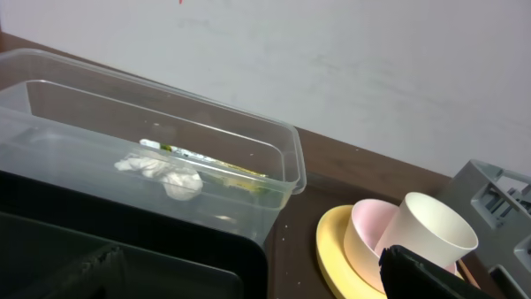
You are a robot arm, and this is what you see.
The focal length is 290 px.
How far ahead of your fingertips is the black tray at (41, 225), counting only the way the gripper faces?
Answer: 0.135 meters
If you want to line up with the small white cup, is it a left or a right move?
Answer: right
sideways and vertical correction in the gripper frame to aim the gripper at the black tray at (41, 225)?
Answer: left: 0.191 meters, then down: 0.095 meters
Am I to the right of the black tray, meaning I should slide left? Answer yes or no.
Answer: yes
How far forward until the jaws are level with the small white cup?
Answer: 0.179 meters
